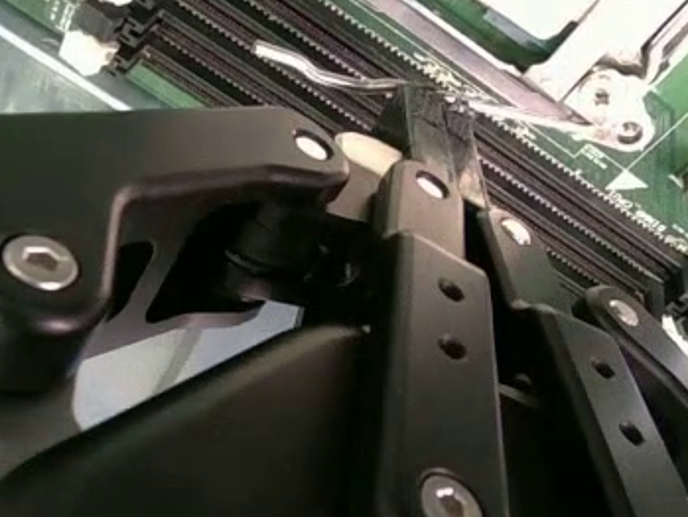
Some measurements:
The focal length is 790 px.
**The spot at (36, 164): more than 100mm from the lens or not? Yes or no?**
no

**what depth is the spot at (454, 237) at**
approximately 118mm

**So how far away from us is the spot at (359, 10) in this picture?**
approximately 167mm

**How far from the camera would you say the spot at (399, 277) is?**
approximately 97mm

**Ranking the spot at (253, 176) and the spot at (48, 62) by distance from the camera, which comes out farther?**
the spot at (48, 62)

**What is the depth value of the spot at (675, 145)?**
approximately 169mm

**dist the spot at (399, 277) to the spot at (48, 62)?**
approximately 128mm

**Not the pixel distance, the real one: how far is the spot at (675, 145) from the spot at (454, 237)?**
approximately 78mm

